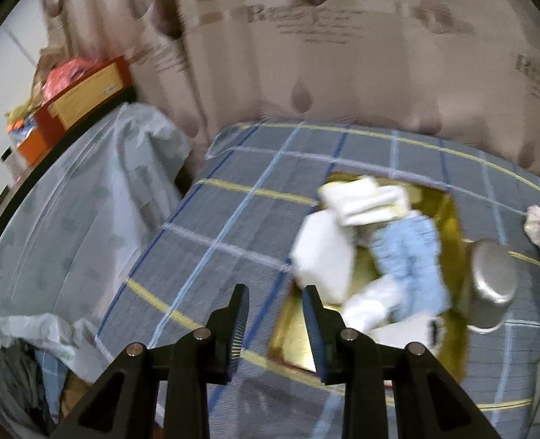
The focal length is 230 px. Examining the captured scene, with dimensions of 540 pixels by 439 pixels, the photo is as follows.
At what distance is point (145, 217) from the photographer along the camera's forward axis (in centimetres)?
69.6

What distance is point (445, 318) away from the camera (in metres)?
0.17

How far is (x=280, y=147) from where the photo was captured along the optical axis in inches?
16.85

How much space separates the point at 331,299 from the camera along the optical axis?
0.20 metres

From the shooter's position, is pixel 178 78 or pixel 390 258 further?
pixel 178 78

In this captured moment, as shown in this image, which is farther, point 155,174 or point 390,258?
point 155,174

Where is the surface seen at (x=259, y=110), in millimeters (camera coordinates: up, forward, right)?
(275, 529, -28)

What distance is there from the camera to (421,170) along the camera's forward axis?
12.74 inches

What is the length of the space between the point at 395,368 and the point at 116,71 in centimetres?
86.0

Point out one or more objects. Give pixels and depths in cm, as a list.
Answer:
- gold tray [293,344]: 19.6 cm

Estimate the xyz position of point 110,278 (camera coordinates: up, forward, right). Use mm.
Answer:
(-186, 596, -526)

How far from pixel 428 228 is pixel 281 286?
0.17 m

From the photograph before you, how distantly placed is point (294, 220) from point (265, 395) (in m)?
0.22

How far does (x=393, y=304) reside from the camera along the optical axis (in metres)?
0.17

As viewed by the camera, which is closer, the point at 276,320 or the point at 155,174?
the point at 276,320

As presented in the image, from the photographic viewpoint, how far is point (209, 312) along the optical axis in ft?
0.77

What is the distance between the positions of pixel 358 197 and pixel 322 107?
33.3 cm

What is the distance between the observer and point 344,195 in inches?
8.50
